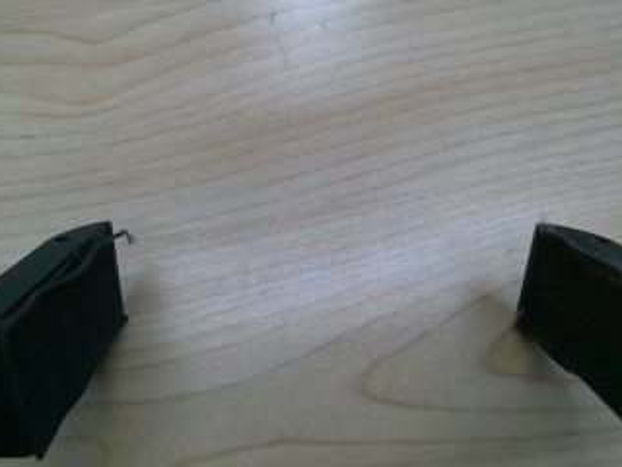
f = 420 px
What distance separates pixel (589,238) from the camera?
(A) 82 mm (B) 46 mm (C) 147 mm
A
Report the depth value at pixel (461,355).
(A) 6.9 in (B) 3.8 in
B
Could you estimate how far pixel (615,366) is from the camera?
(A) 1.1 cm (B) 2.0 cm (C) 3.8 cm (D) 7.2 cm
D
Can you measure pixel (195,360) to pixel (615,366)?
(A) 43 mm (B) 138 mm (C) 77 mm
C
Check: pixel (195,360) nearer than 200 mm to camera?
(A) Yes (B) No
A
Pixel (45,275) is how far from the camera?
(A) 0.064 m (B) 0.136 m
A
